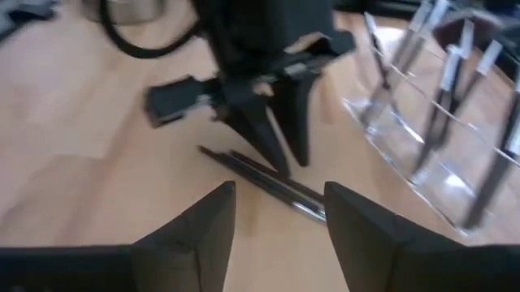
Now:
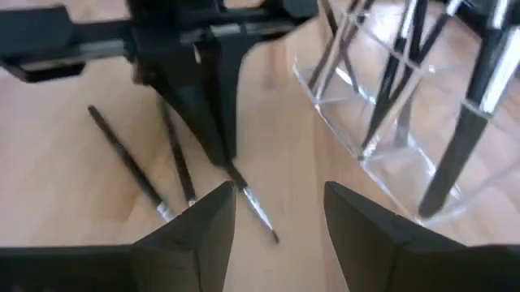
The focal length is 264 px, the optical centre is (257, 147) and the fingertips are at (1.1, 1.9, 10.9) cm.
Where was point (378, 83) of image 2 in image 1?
[420, 123]
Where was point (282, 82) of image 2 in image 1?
[337, 118]
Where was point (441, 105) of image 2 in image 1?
[472, 140]
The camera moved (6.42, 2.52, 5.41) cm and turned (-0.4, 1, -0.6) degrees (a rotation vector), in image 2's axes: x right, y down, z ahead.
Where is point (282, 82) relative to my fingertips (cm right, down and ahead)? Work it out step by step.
In image 1: (337, 118)
Lens distortion: small
Without the rotation = (337, 118) rotated by (0.4, -1, 0.6) degrees = (332, 117)
Disparity in x = 332 - 282 = 50 px
Pixels from centre = 332 - 257 = 75 px
Depth = (focal length × move right - pixels from centre × move ahead) / disparity = (264 × 6.42 - 75 × 5.41) / 50 = (1694.88 - 405.75) / 50 = 1289.13 / 50 = 25.8 cm
Right of the camera = (x - centre x) × depth / focal length = (282 - 257) × 25.8 / 264 = 2.4 cm
Down from the camera = (y - centre y) × depth / focal length = (82 - 147) × 25.8 / 264 = -6.4 cm
Offset = (right, down, depth) - fingertips = (2.4, -6.4, 25.8) - (1.1, 1.9, 10.9) = (1.3, -8.3, 14.9) cm
Between the fingers? no
